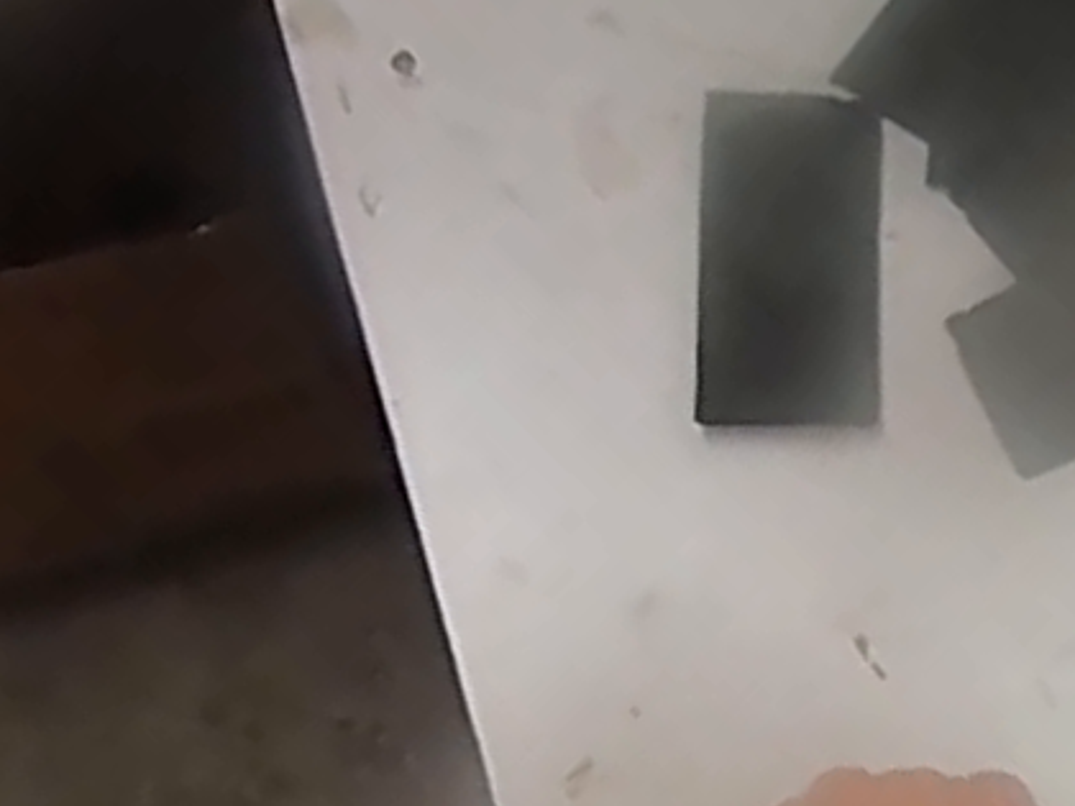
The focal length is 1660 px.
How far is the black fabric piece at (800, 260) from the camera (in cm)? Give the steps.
Opposite edges: (790, 93), (786, 430)
Real size ≈ 10.4 cm
Size in pixels = √((790 − 786)² + (430 − 93)²) = 337 px
Depth = focal length × real size / size in pixels = 1660 × 10.4 / 337 = 51.2 cm
